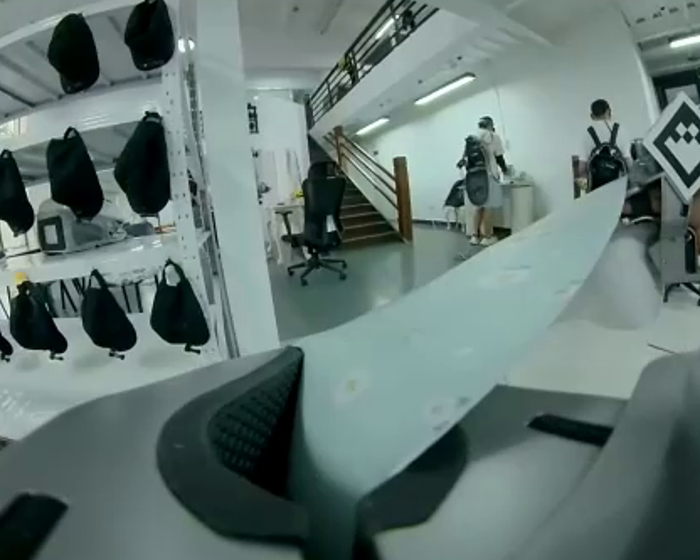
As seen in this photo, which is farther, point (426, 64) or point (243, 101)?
point (426, 64)

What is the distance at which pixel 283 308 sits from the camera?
192.7cm

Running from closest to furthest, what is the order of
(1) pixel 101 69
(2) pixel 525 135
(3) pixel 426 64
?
(1) pixel 101 69 → (3) pixel 426 64 → (2) pixel 525 135

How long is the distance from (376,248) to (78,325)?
327.7 cm

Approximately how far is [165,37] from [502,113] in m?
4.063

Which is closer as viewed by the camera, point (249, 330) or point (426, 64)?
point (249, 330)

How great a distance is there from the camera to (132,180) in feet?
1.426

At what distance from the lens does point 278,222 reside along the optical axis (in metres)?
2.659

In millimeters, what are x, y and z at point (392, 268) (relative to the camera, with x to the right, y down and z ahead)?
(448, -118, 2701)

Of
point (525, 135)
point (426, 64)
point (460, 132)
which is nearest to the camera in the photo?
point (426, 64)

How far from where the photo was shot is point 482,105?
10.293 feet

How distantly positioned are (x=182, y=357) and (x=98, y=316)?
0.339m

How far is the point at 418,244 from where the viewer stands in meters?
3.524

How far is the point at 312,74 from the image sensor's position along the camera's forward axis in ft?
17.855

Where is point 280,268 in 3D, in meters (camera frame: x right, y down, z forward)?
(-0.810, -0.126, 2.907)

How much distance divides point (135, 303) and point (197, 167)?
61.99 inches

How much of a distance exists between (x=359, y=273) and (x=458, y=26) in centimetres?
279.2

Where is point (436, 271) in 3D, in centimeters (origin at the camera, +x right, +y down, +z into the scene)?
(83.7, -6.7, 248.8)

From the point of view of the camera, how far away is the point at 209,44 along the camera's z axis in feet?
2.429

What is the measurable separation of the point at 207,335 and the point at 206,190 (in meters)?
0.689

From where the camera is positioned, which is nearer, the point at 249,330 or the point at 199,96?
the point at 199,96

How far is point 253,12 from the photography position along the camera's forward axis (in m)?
3.257

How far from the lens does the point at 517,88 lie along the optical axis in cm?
259.8
